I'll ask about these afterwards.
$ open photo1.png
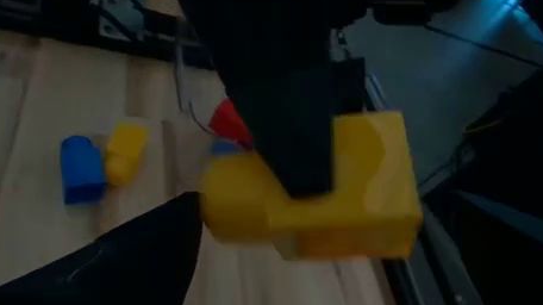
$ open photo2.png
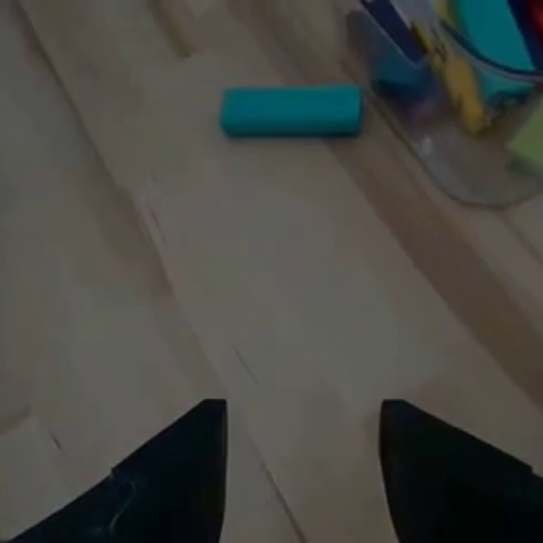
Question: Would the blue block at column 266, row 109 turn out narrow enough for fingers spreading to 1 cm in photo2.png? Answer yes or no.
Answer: No

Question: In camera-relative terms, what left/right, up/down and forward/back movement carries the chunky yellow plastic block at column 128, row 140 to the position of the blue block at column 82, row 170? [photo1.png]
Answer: Left: 2.2 cm, then down: 2.5 cm, then back: 4.2 cm

